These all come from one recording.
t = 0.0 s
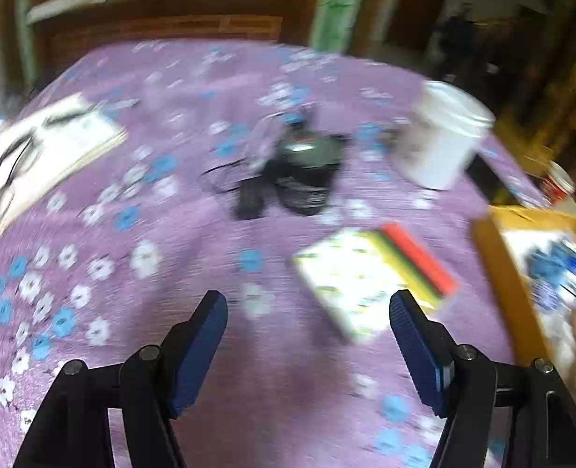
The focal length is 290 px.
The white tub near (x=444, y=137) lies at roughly 23.3 cm from the camera.
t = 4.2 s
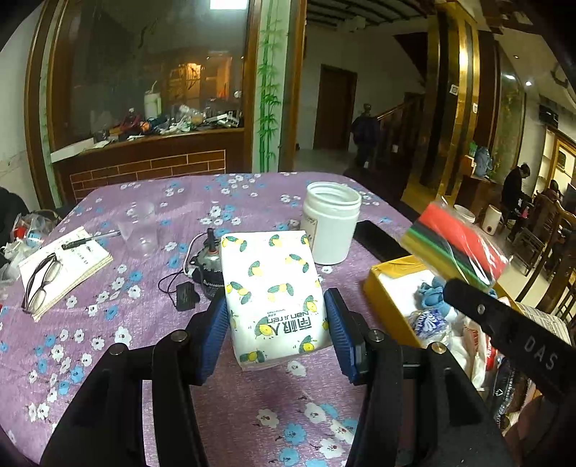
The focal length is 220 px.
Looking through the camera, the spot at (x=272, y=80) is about 98.2 cm away.
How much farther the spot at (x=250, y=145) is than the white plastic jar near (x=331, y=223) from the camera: 76.9 cm.
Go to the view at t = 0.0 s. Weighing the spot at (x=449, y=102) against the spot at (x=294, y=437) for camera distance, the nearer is the spot at (x=294, y=437).
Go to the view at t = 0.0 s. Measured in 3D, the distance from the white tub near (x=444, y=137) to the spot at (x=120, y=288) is 29.6 cm.
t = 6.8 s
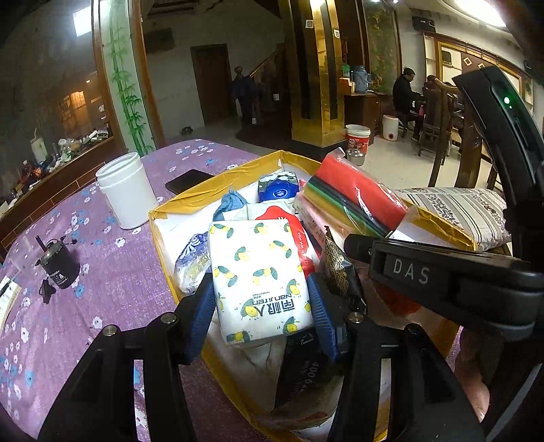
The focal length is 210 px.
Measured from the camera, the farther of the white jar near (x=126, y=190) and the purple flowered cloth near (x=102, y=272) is the white jar.
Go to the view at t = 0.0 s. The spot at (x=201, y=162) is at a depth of 24.9 cm.
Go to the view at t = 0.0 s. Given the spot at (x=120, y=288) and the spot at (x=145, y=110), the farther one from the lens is the spot at (x=145, y=110).
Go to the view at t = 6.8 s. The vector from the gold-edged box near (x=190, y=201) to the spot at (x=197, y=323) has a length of 20.6 cm.
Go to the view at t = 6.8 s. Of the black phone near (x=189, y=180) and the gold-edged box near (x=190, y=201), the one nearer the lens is the gold-edged box.
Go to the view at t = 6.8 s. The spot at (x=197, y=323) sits 7.3 cm from the camera.
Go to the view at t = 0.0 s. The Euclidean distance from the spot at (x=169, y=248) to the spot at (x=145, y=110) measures 20.6 cm.
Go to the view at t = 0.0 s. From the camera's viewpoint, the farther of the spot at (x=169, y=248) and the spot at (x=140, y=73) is the spot at (x=140, y=73).
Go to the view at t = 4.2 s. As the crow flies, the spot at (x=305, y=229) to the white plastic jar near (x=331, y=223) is 4.1 cm.
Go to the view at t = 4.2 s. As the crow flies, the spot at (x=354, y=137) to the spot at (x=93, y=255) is 310.9 cm.
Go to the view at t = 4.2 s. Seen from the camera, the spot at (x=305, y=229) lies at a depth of 30.0 cm.
